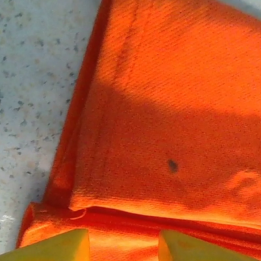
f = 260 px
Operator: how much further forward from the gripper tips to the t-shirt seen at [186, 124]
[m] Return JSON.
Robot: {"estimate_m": 0.063}
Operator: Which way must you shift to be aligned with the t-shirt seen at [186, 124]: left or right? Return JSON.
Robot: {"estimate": "right"}
